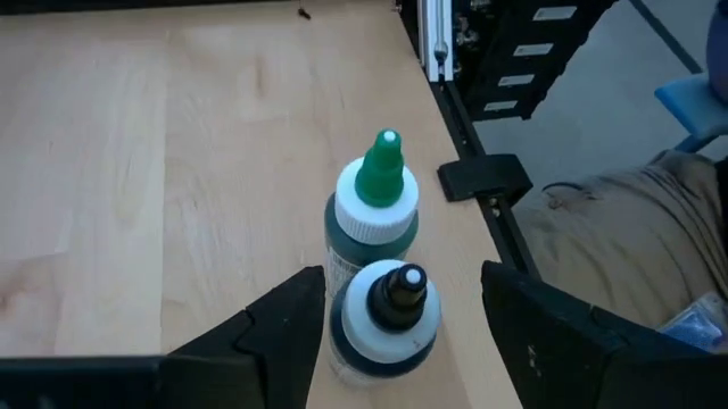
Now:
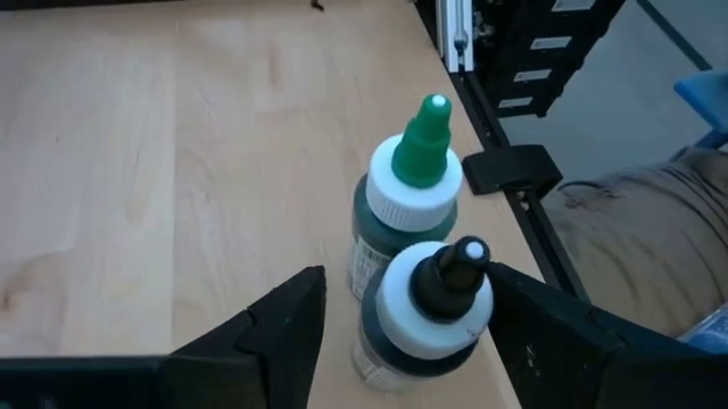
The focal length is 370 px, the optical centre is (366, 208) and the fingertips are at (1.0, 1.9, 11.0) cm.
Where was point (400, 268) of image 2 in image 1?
[359, 281]
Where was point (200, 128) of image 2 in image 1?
[189, 136]
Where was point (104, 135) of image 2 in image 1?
[96, 141]
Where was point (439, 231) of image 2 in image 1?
[401, 243]
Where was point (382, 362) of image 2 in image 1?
[346, 365]
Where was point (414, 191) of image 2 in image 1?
[375, 210]
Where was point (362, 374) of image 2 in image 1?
[335, 371]
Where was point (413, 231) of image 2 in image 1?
[375, 244]
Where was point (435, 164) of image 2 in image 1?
[391, 187]
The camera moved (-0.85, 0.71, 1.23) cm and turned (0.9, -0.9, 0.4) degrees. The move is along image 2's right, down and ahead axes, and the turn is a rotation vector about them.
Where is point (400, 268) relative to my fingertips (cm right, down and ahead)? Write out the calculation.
In image 1: (359, 281)
Lens distortion: small
Without the rotation = (359, 281) rotated by (-0.9, 0.9, -0.4) degrees = (365, 287)
Parallax in x = 365 - 400 = -35 px
Pixels from centre = 365 - 366 = -1 px
Depth = (focal length * move right - pixels from centre * move ahead) / parallax = (370 * (-0.85) - (-1) * 1.23) / (-35) = (-314.5 - (-1.23)) / (-35) = -313.27 / (-35) = 9.0 cm
Right of the camera = (x - centre x) * depth / focal length = (400 - 366) * 9.0 / 370 = 0.8 cm
Down from the camera = (y - centre y) * depth / focal length = (268 - 208) * 9.0 / 370 = 1.5 cm
Offset = (right, down, depth) - fingertips = (0.8, 1.5, 9.0) - (1.0, 1.9, 11.0) = (-0.2, -0.4, -2.0) cm
Would the fingertips close on that exact spot? maybe
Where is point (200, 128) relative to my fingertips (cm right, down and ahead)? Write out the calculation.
In image 1: (189, 136)
Lens distortion: small
Without the rotation = (189, 136) rotated by (-0.9, 0.9, -0.4) degrees = (196, 144)
Parallax in y = 144 - 128 = 16 px
Pixels from centre = 144 - 208 = -64 px
Depth = (focal length * move down - pixels from centre * move ahead) / parallax = (370 * 0.71 - (-64) * 1.23) / 16 = (262.7 - (-78.72)) / 16 = 341.42 / 16 = 21.3 cm
Right of the camera = (x - centre x) * depth / focal length = (200 - 366) * 21.3 / 370 = -9.6 cm
Down from the camera = (y - centre y) * depth / focal length = (128 - 208) * 21.3 / 370 = -4.6 cm
Offset = (right, down, depth) - fingertips = (-9.6, -4.6, 21.3) - (1.0, 1.9, 11.0) = (-10.6, -6.5, 10.3) cm
Would the fingertips close on that exact spot? no
